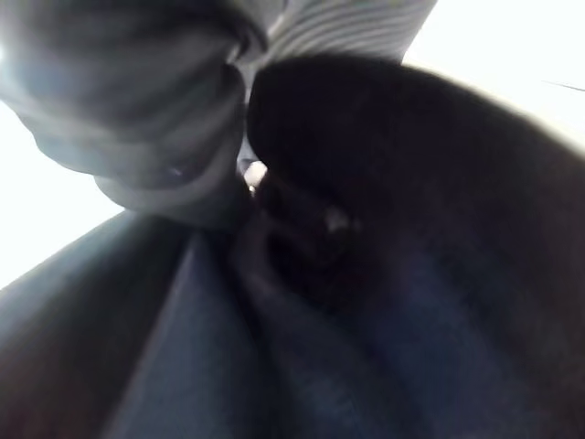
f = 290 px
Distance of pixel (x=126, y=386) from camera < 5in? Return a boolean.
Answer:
true
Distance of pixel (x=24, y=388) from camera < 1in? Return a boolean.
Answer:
false
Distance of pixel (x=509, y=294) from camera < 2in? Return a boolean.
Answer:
false
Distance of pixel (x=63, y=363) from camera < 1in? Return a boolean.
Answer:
false
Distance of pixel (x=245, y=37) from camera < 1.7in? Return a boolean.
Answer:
false
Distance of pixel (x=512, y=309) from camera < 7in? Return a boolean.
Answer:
true
